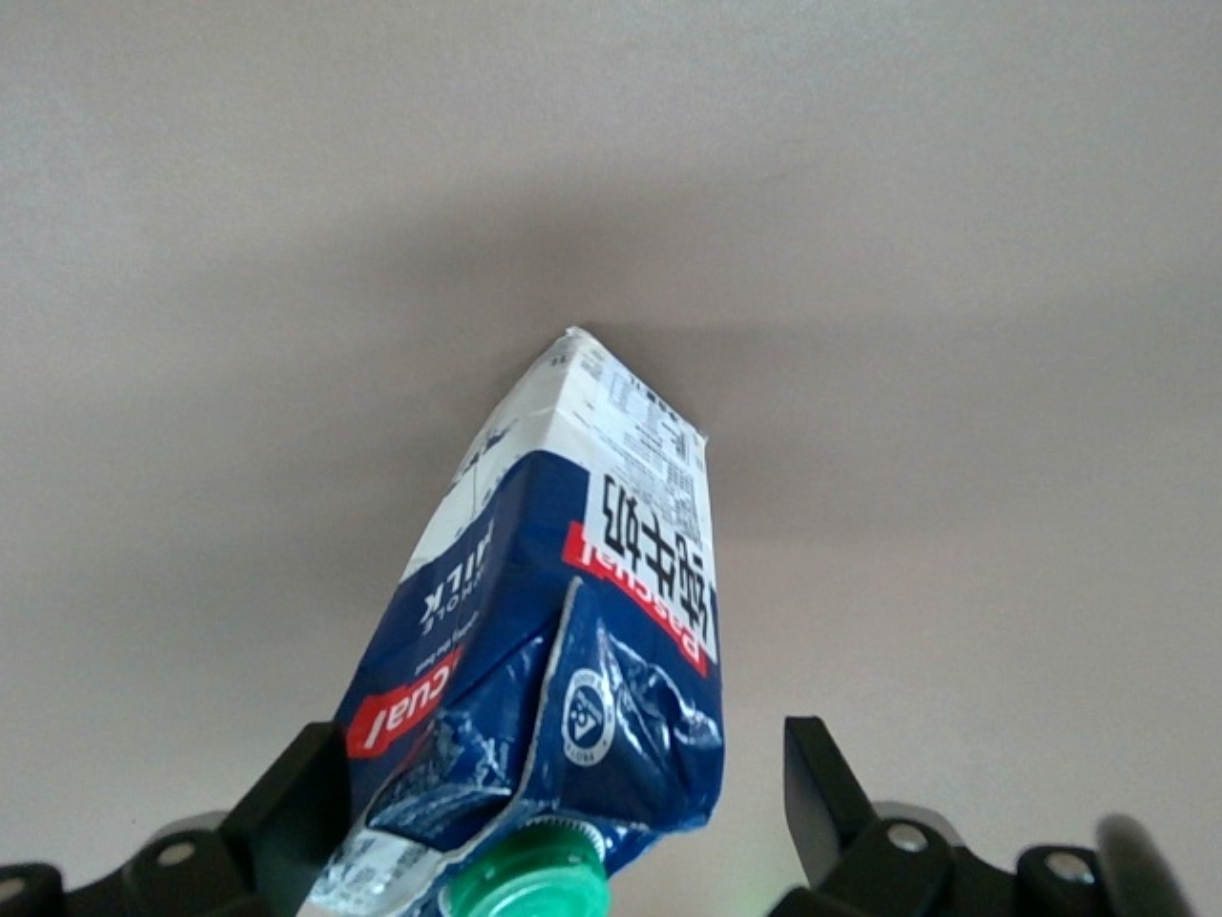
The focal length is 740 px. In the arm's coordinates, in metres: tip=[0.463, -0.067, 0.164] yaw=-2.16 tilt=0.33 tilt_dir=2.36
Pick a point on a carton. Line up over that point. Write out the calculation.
Carton: at (571, 614)
Spot straight below the gripper: (567, 730)
Offset right in the picture ≈ 0.002 m
Offset up in the picture ≈ 0.034 m
Picture right, in the arm's axes = (cos(yaw), sin(yaw)) = (cos(-2.16), sin(-2.16)) = (-0.556, -0.831)
Picture up, in the arm's axes = (-sin(yaw), cos(yaw)) = (0.831, -0.556)
Move = offset right * picture right + offset up * picture up = 0.002 * (-0.556, -0.831) + 0.034 * (0.831, -0.556) = (0.027, -0.021) m
Target = tip + move = (0.463, -0.067) + (0.027, -0.021) = (0.490, -0.088) m
Length of the move = sqrt(0.027^2 + (-0.021)^2) = 0.034 m
Lined up already (within 0.02 m)? 0.034 >= 0.02, so no
